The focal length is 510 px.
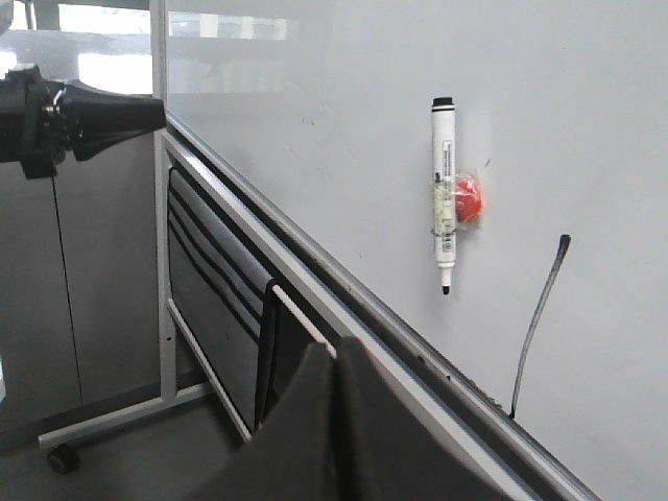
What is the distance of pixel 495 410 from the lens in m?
0.371

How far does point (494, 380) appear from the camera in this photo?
1.207 feet

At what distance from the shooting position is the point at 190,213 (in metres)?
0.855

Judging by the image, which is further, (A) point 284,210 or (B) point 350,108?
(A) point 284,210

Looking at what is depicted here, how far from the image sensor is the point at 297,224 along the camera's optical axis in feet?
1.867

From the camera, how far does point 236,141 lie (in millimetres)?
669

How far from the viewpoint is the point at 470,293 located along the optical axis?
14.62 inches

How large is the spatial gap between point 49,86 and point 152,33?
1.659 ft

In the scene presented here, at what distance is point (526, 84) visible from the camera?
30.3cm

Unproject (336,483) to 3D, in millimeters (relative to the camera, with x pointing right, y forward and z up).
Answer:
(0, 78, -37)

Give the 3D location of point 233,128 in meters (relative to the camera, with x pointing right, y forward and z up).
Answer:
(-0.137, 0.668, 0.145)

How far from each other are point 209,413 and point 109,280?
499 mm

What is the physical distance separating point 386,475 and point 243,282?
2.193 feet

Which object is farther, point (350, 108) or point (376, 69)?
point (350, 108)

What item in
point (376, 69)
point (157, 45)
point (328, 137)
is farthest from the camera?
point (157, 45)

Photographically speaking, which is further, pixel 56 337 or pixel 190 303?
pixel 56 337

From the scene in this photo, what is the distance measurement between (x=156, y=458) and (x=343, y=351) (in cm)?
130.3

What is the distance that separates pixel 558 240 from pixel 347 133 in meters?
0.220

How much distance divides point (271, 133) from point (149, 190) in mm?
520

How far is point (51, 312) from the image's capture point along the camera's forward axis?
3.356ft

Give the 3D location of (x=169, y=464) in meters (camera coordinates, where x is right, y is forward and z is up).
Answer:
(-0.398, 1.218, -0.532)

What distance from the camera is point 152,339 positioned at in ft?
3.868

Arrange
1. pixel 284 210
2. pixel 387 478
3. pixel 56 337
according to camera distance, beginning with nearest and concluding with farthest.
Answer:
pixel 387 478 < pixel 284 210 < pixel 56 337
